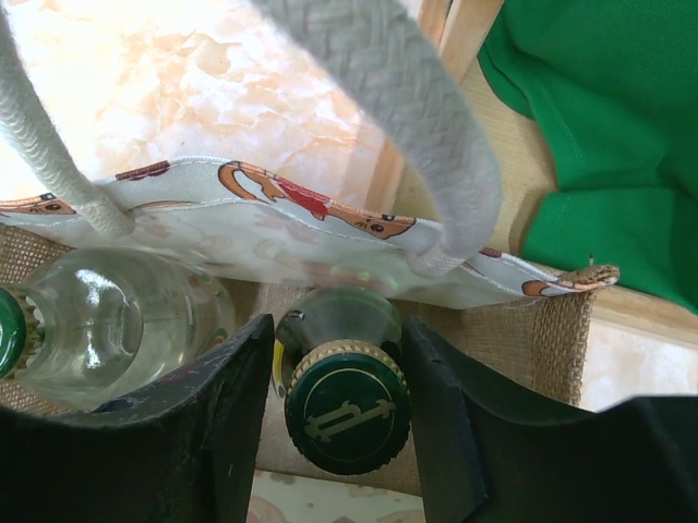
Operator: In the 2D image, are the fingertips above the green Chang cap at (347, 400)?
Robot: yes
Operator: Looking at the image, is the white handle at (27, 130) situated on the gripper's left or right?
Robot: left
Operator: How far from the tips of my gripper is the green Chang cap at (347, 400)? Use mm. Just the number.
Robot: 45
